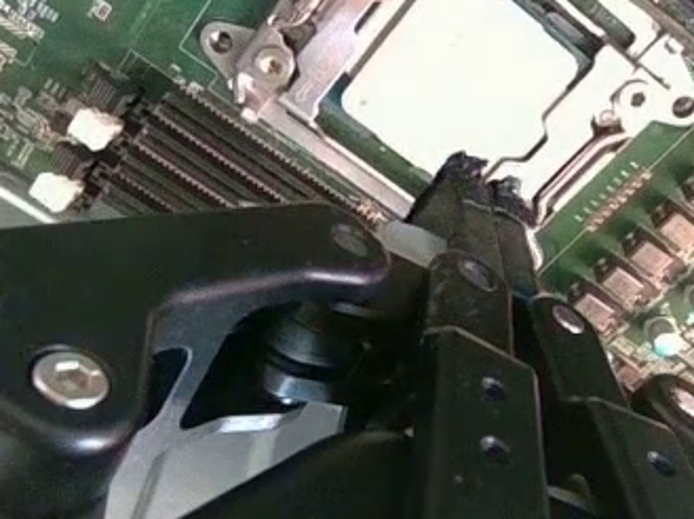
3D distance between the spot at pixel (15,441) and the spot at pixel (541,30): 14.6 centimeters
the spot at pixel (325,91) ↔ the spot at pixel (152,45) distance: 4.2 centimeters
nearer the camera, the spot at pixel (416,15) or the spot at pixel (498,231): The spot at pixel (498,231)
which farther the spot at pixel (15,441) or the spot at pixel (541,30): The spot at pixel (541,30)
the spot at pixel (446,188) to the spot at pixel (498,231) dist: 1.3 centimeters
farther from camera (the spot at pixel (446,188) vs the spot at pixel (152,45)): The spot at pixel (152,45)
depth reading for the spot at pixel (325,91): 19.2 centimeters
